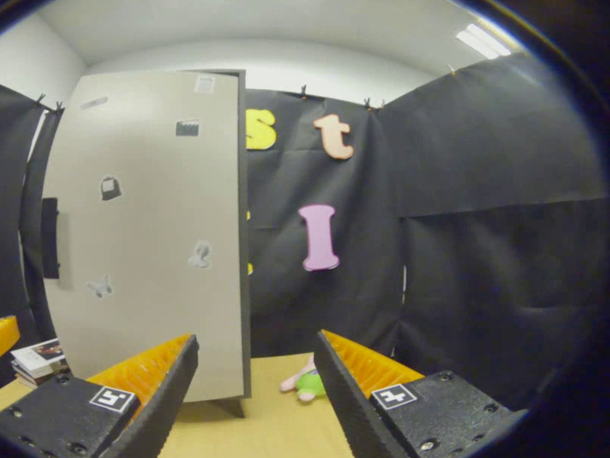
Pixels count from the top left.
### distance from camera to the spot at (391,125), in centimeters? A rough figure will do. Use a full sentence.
From where the picture was taken, the spot at (391,125) is about 101 cm away.

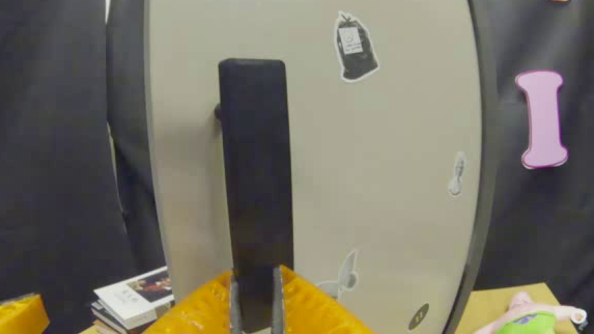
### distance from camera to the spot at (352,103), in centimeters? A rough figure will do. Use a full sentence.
From where the picture was taken, the spot at (352,103) is about 19 cm away.

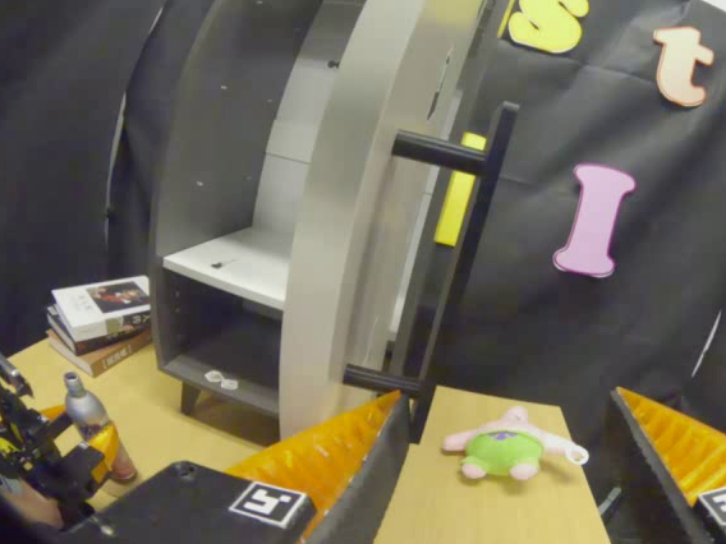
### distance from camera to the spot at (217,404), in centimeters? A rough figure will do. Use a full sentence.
From where the picture was taken, the spot at (217,404) is about 74 cm away.

